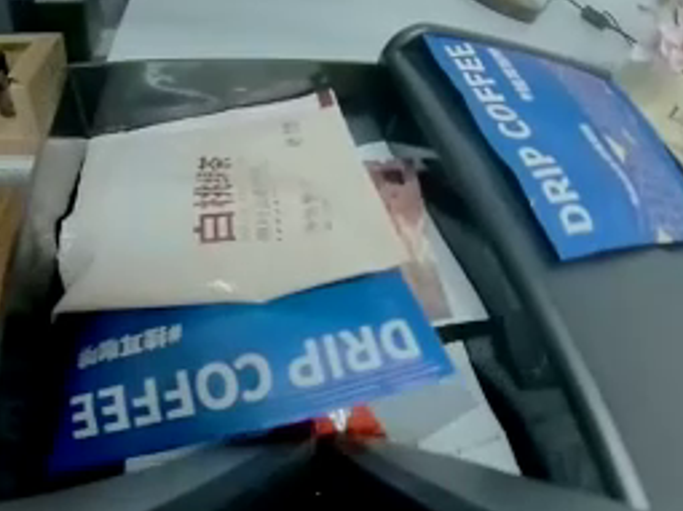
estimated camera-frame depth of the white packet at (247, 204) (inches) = 5
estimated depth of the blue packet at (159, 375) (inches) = 4
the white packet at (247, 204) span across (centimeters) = 10
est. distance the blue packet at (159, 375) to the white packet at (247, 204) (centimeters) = 5
